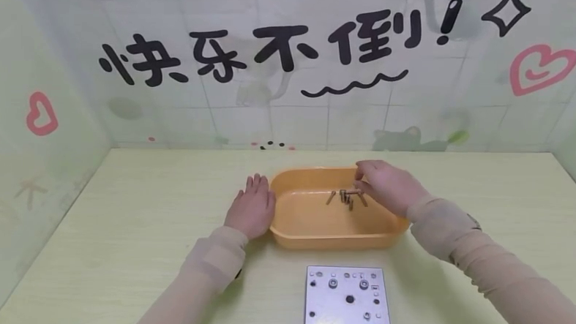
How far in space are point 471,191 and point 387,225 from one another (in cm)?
20.2

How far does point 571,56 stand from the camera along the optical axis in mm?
590

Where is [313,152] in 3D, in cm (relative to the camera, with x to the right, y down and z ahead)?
(5.7, -2.3, 79.2)

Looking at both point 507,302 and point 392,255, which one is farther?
point 392,255

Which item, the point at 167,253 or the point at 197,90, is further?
the point at 197,90

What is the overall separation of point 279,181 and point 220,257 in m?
0.239

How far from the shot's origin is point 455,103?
669 millimetres

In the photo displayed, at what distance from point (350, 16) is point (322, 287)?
0.460 meters

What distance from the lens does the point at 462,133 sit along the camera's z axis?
730 mm

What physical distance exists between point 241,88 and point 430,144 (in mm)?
434

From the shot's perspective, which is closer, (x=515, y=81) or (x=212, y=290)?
(x=212, y=290)

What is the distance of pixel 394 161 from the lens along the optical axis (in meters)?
0.781

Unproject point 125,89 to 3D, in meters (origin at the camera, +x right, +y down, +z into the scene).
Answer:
(-0.315, -0.156, 0.686)

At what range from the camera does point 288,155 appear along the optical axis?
783 mm

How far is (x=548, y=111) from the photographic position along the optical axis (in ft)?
2.213

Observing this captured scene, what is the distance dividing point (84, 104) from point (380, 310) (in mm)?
644

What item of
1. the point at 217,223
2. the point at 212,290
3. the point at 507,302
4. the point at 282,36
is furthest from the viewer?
the point at 217,223

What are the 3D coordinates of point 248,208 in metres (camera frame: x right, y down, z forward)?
(-0.061, 0.080, 0.566)

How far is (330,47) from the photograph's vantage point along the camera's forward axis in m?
0.582

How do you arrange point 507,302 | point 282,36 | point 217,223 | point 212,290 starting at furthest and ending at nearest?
1. point 217,223
2. point 282,36
3. point 212,290
4. point 507,302

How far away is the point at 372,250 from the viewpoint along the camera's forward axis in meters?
0.603

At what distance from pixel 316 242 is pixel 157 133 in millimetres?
444

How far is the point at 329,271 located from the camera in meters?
0.544
